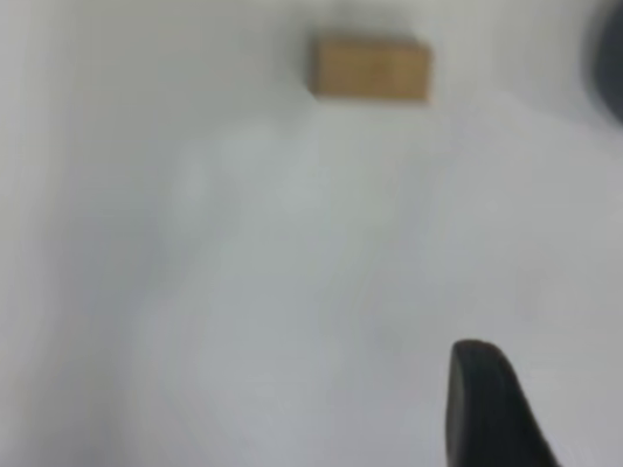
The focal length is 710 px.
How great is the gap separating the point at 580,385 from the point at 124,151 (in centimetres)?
33.9

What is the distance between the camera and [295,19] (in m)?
0.395

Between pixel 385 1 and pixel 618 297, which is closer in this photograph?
pixel 385 1

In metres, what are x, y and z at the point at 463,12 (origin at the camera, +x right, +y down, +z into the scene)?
(0.086, -0.125, 0.406)

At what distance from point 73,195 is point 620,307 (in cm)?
35.5

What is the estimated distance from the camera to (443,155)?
432mm

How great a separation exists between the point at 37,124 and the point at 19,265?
0.279 feet

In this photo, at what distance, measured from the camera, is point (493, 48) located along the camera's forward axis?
1.362 feet

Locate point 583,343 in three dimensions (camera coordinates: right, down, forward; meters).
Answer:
(0.183, 0.074, 0.485)

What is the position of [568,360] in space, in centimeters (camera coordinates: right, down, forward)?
(17.4, 8.6, 48.7)

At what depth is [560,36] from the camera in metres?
0.418

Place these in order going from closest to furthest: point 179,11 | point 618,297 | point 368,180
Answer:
point 179,11
point 368,180
point 618,297

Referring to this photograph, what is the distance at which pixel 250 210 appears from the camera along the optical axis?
1.402 ft

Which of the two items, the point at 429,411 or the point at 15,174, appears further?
the point at 429,411

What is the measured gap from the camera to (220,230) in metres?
0.429

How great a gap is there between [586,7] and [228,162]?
225 millimetres

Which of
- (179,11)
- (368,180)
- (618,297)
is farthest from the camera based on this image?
(618,297)

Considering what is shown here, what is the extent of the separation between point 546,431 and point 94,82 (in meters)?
0.376

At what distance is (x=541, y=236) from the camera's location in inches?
17.99

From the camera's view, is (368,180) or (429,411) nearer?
(368,180)

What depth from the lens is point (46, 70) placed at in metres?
0.387

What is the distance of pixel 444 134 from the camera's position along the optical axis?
1.404ft

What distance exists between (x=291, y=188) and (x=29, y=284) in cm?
16.4
